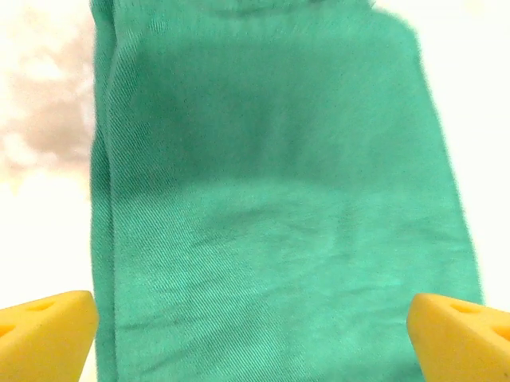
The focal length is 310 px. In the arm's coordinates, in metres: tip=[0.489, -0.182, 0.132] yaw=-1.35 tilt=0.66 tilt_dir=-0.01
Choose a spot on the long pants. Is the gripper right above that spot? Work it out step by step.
Long pants: at (271, 199)
Where the gripper would land: (221, 277)
Gap right in the picture ≈ 0.032 m
Gap up in the picture ≈ 0.050 m
Picture right, in the arm's axes = (cos(yaw), sin(yaw)) = (cos(-1.35), sin(-1.35)) = (0.219, -0.976)
Picture up, in the arm's axes = (-sin(yaw), cos(yaw)) = (0.976, 0.219)
Move = gap right × picture right + gap up × picture up = 0.032 × (0.219, -0.976) + 0.050 × (0.976, 0.219) = (0.056, -0.020) m
Target = tip + move = (0.489, -0.182) + (0.056, -0.020) = (0.545, -0.202) m
Distance to move = √(0.056² + (-0.020)²) = 0.059 m
Lined up (within 0.02 m)? 0.059 ≥ 0.02, so no
